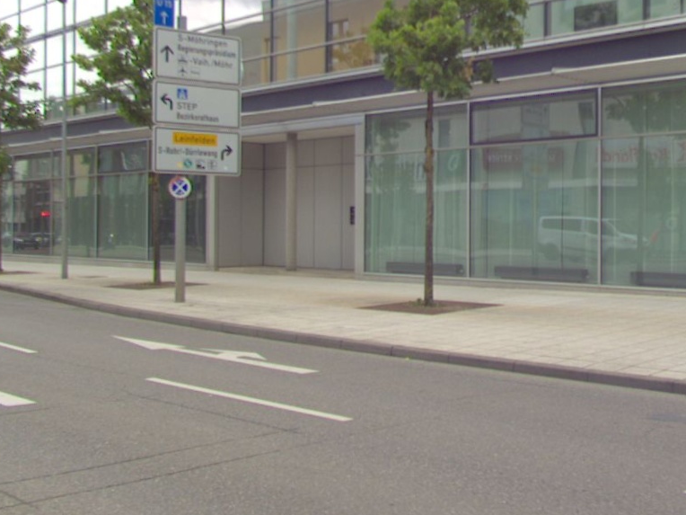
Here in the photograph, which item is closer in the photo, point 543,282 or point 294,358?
point 294,358

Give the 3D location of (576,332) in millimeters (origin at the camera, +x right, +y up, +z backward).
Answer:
(3394, -1065, -12754)

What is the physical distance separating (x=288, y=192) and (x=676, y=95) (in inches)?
564

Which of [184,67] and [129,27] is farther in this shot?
[129,27]

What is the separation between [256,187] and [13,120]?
7.97 metres

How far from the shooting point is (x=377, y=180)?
76.5 feet

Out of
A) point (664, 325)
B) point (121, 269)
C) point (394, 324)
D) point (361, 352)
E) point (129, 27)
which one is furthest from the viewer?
point (121, 269)

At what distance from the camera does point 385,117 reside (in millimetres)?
22627

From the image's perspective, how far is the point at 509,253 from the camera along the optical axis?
20.4m

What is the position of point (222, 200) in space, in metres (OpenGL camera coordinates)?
(-3.69, 1.73, -28.63)

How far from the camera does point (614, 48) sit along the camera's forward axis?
17.6m

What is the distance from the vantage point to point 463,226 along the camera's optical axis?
2135cm

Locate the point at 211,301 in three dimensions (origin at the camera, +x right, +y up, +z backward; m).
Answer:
(-2.77, -0.90, -19.92)

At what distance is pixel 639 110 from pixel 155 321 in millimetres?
12409

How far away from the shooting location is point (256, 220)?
2948 cm

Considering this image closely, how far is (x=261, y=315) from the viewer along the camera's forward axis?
16.6m

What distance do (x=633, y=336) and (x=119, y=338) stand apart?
779 centimetres

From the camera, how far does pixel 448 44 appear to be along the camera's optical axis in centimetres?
1474

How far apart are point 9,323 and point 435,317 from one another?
7.63 metres

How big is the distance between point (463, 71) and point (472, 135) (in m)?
4.95

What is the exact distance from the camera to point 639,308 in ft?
50.9

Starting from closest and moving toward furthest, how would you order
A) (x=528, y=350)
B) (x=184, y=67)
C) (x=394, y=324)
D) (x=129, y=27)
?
(x=528, y=350)
(x=394, y=324)
(x=184, y=67)
(x=129, y=27)

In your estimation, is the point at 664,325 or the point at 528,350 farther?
the point at 664,325
